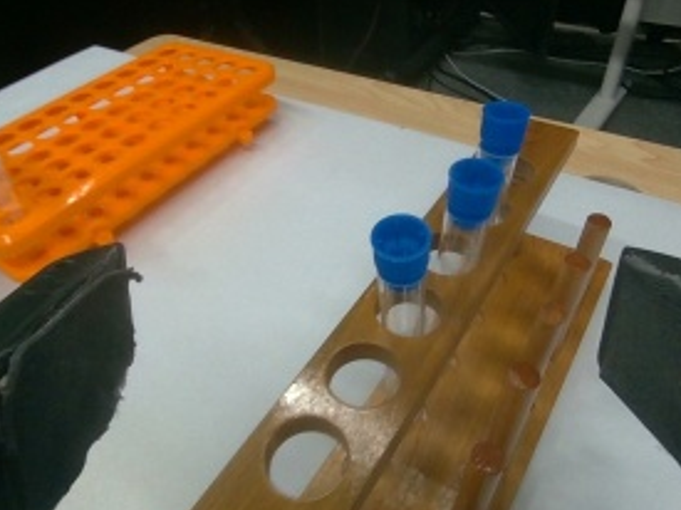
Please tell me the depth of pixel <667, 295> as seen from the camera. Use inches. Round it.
Close to 3in.
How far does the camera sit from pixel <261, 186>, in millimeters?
378mm.
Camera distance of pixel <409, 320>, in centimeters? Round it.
I'd say 17cm.
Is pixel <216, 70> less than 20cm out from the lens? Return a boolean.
False
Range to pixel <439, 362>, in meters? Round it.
The depth is 0.17m.
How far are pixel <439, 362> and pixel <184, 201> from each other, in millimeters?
~257mm
